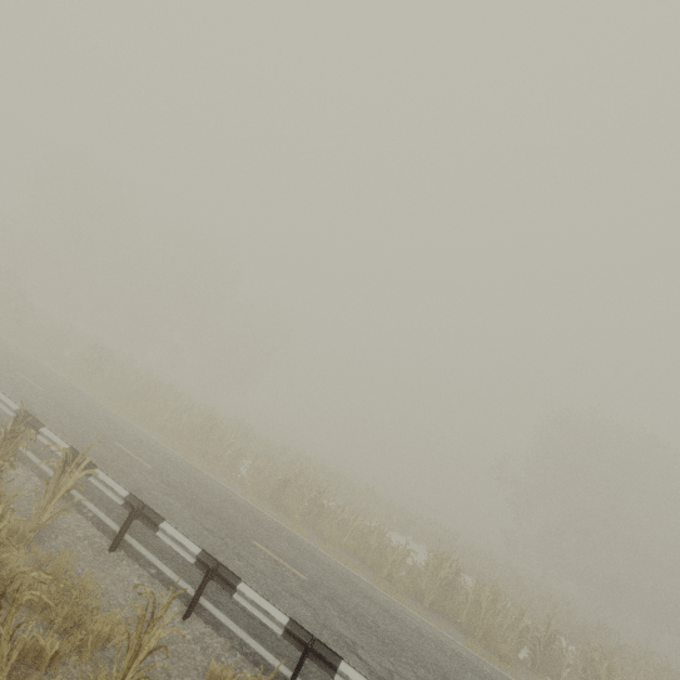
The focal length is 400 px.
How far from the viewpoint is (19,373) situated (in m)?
14.9

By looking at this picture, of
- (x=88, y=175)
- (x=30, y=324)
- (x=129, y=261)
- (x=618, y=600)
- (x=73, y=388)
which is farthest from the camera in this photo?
(x=129, y=261)

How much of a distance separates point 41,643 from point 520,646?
590 inches

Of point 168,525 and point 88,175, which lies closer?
point 168,525

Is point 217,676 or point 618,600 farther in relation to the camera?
point 618,600

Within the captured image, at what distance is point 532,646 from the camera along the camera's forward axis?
15.3 meters

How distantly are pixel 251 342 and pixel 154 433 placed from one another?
3394 centimetres

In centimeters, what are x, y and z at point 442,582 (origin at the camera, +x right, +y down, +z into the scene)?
(375, 897, 1488)

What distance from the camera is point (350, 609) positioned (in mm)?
9769

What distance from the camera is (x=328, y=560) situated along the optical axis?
42.2 feet

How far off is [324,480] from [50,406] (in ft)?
59.1

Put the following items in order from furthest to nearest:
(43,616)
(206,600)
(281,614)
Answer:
(206,600), (281,614), (43,616)

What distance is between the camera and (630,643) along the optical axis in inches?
1206

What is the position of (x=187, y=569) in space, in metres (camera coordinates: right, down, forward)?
(-3.04, 4.54, 7.80)

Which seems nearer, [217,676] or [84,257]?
[217,676]

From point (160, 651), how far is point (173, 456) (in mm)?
10323

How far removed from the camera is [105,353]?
87.0 feet

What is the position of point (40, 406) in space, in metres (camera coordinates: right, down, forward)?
(-9.63, 2.14, 12.51)

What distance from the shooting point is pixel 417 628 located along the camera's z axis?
36.4ft
